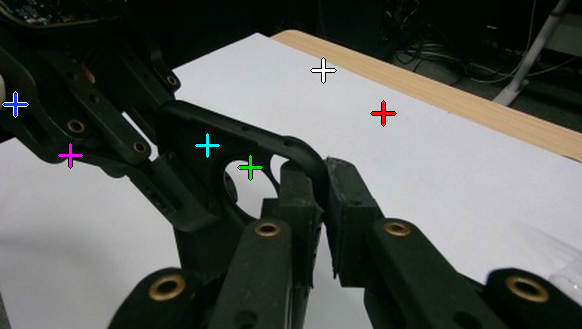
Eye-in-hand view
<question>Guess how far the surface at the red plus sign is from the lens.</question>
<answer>41.1 cm</answer>
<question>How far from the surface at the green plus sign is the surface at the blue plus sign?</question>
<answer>25.6 cm</answer>
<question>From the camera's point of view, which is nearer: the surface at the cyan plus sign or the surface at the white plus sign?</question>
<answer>the surface at the cyan plus sign</answer>
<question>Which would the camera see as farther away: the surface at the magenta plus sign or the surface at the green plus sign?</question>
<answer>the surface at the green plus sign</answer>
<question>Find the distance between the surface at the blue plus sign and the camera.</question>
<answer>10.0 cm</answer>
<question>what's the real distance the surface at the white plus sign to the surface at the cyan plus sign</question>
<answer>41.3 cm</answer>
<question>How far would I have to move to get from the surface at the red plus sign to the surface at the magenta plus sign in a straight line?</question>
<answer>37.5 cm</answer>
